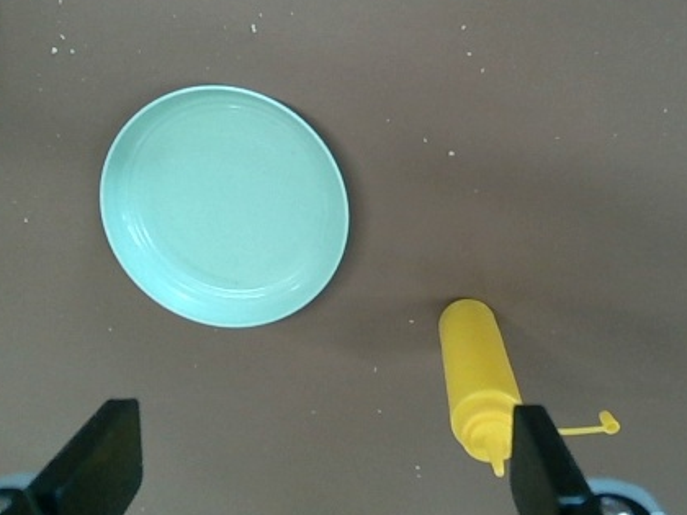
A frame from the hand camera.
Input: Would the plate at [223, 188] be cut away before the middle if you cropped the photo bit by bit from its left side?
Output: Yes.
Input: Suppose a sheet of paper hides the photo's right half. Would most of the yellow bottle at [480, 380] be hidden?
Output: Yes.
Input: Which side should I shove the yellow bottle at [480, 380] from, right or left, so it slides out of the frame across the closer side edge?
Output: Left.
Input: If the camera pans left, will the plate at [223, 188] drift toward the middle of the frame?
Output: Yes.
